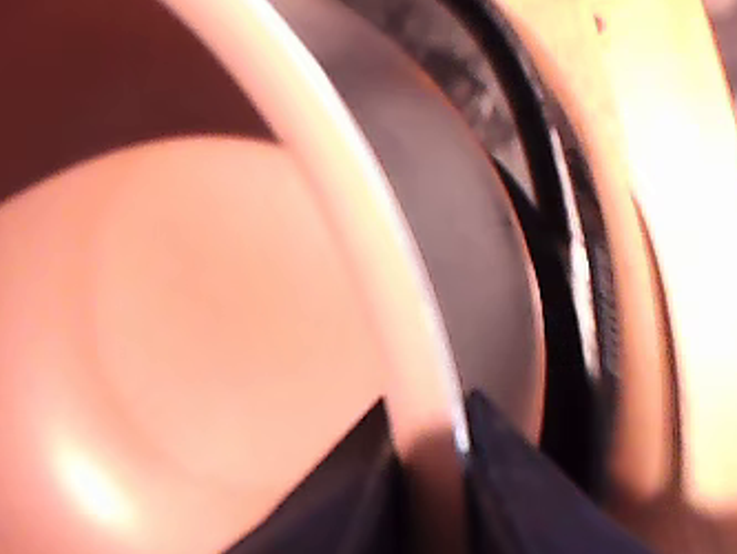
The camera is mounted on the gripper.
<question>Give the 3D distance separating the spot at pixel 523,120 and the spot at pixel 605,433. [millimetres] No need to be exact.</question>
<answer>77</answer>
<question>Which one's further back, the spot at pixel 443,72 or the spot at pixel 383,247?</question>
<answer>spot at pixel 443,72</answer>
<question>Please compute the straight-line distance between the spot at pixel 578,216 and the spot at pixel 474,9. [millimetres] No need to be exact.</question>
<answer>60</answer>
<question>Give the depth of the spot at pixel 523,120 relative to the camera. [millimetres] No need to be exact.</question>
<answer>245</answer>
